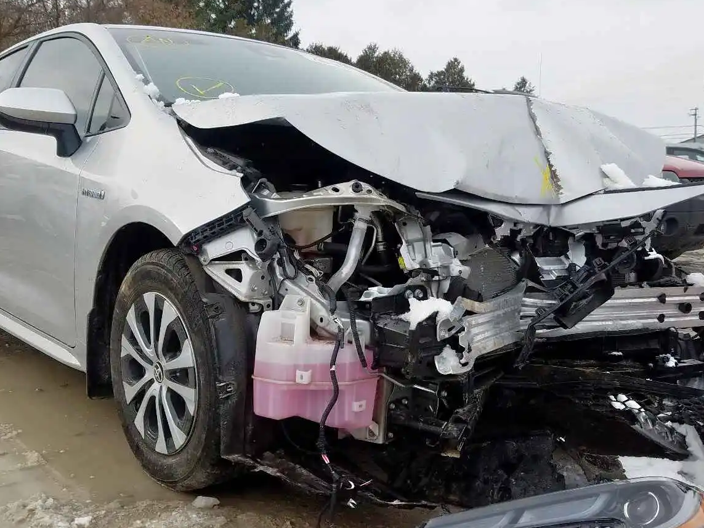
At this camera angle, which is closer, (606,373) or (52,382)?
(606,373)

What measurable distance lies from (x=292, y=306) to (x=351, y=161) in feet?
1.49

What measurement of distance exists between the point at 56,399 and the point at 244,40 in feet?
6.57

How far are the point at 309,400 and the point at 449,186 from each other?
75cm

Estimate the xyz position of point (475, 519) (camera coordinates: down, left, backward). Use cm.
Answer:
(70, -34, -200)

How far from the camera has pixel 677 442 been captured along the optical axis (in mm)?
2422

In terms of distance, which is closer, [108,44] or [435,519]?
[435,519]

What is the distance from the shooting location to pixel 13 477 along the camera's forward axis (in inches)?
105

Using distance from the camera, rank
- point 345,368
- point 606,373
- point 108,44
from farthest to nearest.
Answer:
point 108,44 → point 606,373 → point 345,368

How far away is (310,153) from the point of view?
243cm

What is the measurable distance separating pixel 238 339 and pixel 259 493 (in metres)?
0.67

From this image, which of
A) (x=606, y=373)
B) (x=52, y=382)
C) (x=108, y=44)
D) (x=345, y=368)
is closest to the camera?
(x=345, y=368)

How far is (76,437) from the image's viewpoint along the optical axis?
9.96 ft

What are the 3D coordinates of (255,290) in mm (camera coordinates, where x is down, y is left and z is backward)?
(78, 284, -2144)

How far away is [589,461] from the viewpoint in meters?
2.76

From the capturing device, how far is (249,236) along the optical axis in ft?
7.03

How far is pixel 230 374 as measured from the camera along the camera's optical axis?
7.09 ft

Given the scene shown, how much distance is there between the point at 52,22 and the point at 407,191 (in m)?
25.0

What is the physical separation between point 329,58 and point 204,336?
210cm

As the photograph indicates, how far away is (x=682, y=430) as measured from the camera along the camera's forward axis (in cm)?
275

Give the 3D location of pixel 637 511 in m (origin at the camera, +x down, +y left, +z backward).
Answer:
(0.63, -0.73, -1.87)

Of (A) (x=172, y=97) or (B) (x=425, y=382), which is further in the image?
(A) (x=172, y=97)

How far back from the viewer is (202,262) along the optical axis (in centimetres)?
226
